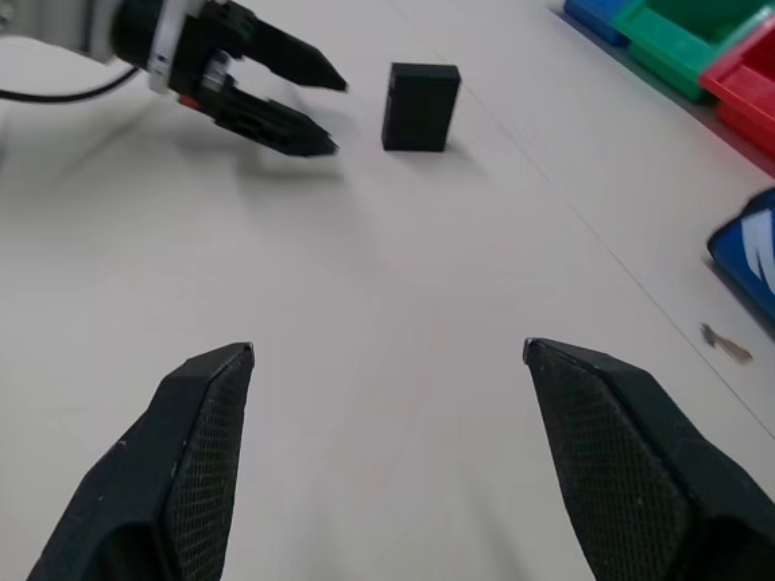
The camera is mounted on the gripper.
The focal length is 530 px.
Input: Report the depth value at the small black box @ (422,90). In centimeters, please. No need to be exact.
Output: Around 33 centimeters.
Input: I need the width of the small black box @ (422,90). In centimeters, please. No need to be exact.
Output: 4 centimeters, roughly.
